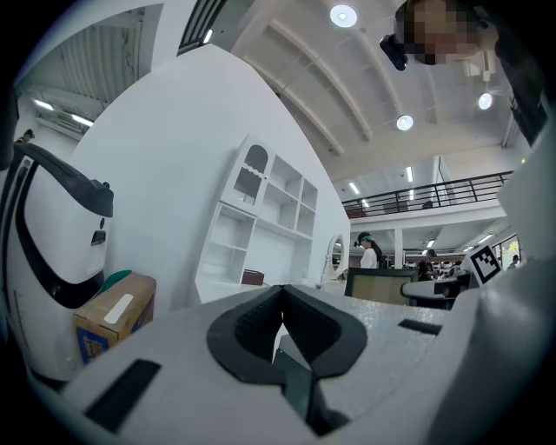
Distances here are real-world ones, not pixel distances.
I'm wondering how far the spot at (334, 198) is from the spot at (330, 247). about 0.906 metres
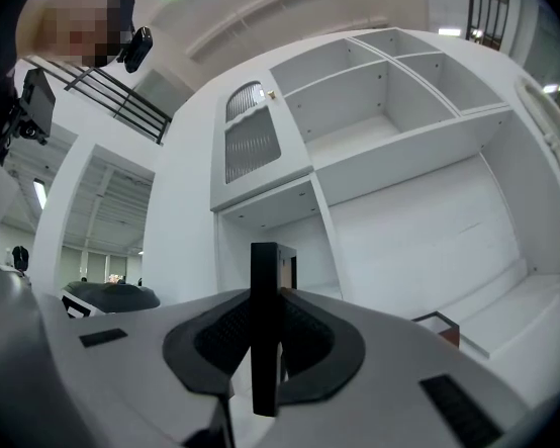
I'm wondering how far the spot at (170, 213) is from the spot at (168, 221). about 0.066 metres
